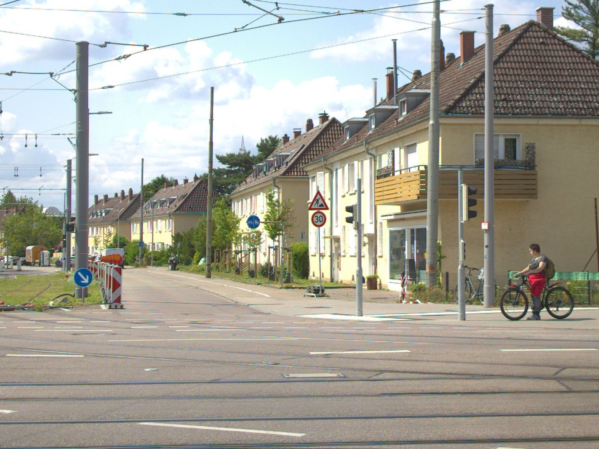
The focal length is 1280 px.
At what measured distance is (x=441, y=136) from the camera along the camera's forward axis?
46689mm

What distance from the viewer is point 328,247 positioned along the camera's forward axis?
70.0 meters

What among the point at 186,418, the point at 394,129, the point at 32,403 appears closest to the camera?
the point at 186,418

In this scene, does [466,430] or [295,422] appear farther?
[295,422]

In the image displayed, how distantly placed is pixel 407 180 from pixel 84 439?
38.2m

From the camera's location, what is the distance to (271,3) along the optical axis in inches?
881

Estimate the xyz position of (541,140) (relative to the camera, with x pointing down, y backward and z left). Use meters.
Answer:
(-2.97, -45.55, -8.56)

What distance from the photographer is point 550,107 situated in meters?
45.9

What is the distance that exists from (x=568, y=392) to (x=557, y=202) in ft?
109

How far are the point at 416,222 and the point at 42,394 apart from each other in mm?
38147

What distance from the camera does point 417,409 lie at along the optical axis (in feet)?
37.5

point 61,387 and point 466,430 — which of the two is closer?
point 466,430

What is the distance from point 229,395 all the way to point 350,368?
3.10m

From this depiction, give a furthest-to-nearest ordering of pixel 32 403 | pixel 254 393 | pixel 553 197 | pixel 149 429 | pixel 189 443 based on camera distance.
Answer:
pixel 553 197 → pixel 254 393 → pixel 32 403 → pixel 149 429 → pixel 189 443

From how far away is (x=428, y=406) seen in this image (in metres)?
11.6

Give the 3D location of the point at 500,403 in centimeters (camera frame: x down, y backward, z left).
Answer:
(162, -1175, -184)

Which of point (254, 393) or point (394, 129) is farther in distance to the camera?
point (394, 129)

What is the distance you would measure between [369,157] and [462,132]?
13954 mm

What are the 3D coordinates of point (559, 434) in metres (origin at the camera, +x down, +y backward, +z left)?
(1.59, -9.77, -1.97)

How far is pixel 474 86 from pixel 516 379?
34.3 metres

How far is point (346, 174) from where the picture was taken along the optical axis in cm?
6444

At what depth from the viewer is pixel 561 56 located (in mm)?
47714

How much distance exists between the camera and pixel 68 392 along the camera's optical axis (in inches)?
504
